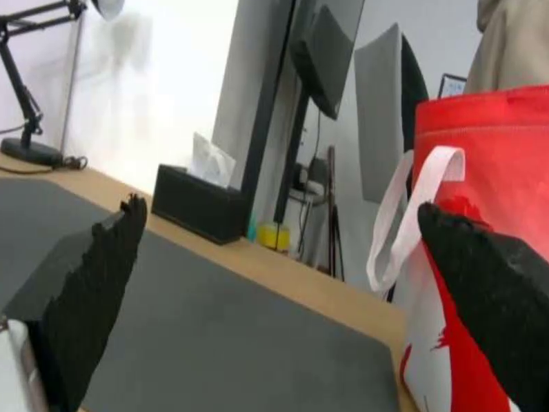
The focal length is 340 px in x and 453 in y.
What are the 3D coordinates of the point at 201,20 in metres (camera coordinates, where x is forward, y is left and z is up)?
(0.941, 0.208, 0.396)

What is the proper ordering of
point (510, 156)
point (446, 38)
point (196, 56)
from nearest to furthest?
1. point (510, 156)
2. point (196, 56)
3. point (446, 38)

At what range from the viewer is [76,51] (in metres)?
1.064

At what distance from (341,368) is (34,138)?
1.136 m

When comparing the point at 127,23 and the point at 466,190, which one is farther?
the point at 127,23

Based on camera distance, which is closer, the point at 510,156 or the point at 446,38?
the point at 510,156

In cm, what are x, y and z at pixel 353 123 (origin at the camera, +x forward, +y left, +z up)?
(294.7, -68.3, 53.7)

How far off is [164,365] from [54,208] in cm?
41.9

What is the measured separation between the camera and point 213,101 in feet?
3.096

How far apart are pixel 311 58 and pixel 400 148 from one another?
94.0 centimetres

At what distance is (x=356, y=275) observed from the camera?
2992mm

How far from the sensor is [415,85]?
1.647 meters

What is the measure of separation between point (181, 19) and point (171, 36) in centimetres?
4.6

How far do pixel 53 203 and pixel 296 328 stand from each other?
1.645ft

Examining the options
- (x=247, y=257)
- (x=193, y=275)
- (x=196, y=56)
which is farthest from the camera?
(x=196, y=56)

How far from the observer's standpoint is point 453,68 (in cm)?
264.5

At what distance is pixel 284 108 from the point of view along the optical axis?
142.5 cm

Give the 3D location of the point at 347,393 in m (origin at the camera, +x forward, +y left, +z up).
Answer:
(0.426, -0.092, -0.178)

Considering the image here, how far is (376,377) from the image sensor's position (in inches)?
19.05

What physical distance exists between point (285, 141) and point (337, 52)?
0.414 m

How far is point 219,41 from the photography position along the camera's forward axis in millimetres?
929

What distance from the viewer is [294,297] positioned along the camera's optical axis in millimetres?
627

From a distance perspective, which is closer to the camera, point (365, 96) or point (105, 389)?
point (105, 389)
